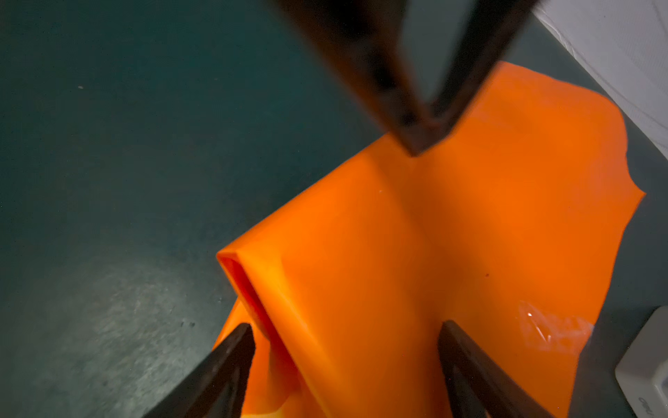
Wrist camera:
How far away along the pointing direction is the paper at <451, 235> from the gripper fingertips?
3.9 cm
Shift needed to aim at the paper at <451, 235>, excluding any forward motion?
right: 5.8 cm, up: 2.2 cm
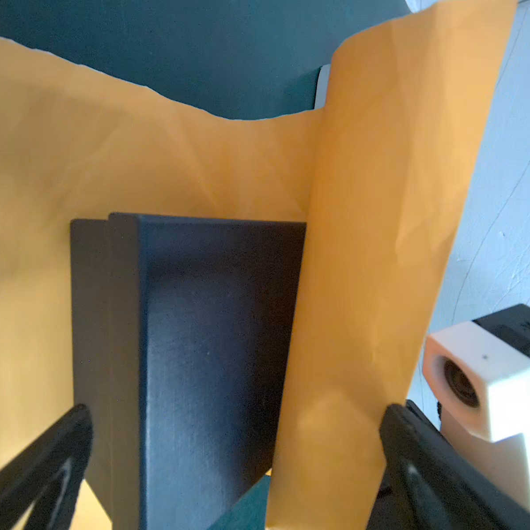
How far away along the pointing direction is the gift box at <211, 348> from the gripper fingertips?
2.5 cm
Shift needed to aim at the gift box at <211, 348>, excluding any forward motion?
left: 1.0 cm, up: 0.8 cm
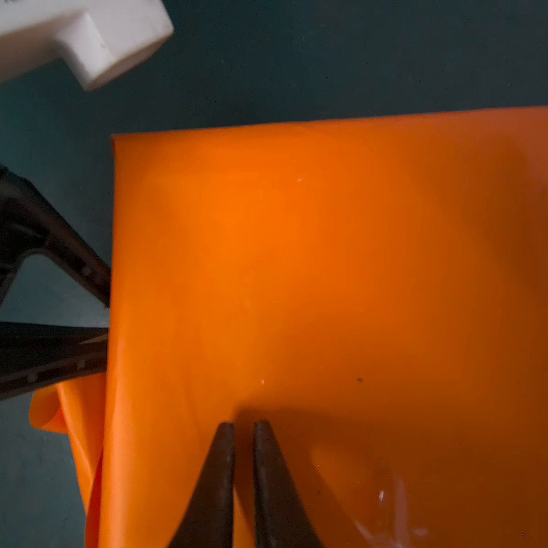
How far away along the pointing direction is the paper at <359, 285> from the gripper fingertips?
2.9 cm
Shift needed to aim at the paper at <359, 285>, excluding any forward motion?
right: 4.3 cm, up: 3.7 cm
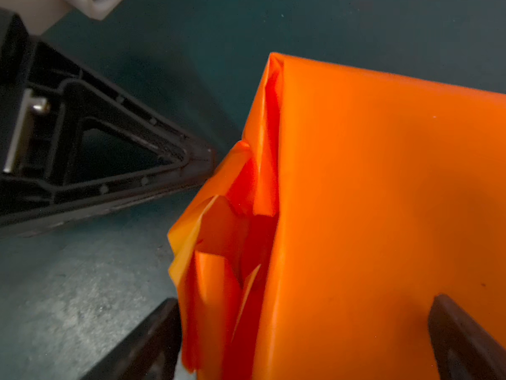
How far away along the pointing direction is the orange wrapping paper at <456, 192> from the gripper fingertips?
4.3 cm
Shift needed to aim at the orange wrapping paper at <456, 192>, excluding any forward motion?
right: 7.0 cm, up: 1.9 cm
